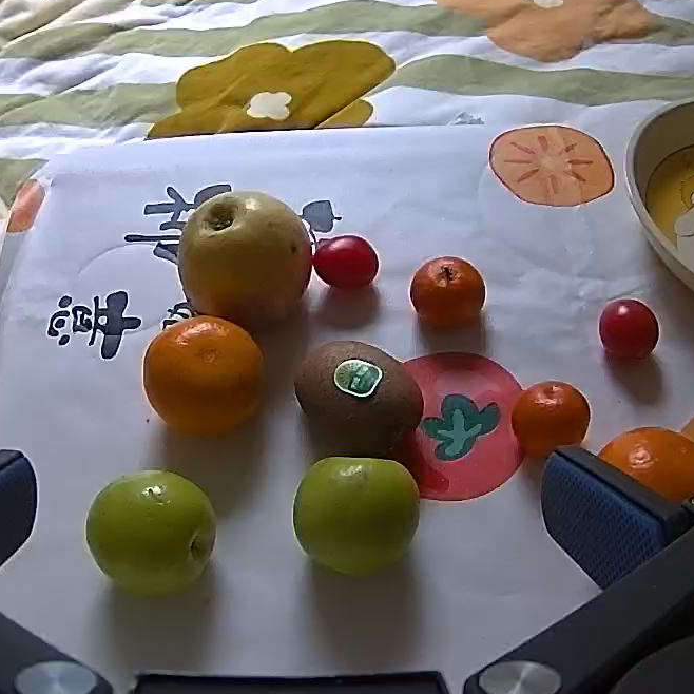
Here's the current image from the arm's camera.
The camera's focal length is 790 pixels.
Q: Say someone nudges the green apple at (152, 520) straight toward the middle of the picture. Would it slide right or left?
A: right
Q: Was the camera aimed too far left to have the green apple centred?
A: no
